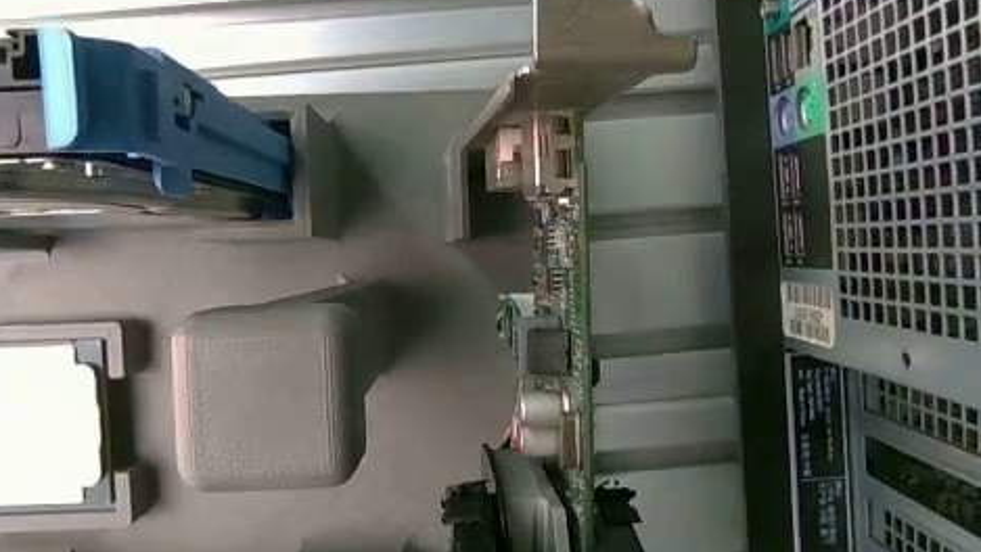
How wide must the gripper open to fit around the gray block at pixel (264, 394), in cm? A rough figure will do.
My estimate is 3 cm.

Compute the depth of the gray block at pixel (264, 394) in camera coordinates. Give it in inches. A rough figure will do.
Depth: 5 in.

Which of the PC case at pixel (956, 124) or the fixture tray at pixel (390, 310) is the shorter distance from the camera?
The PC case is the nearer one.

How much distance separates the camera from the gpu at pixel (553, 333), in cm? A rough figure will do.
Depth: 15 cm.

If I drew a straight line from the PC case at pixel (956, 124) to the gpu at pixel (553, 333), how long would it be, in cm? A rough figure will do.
approx 9 cm

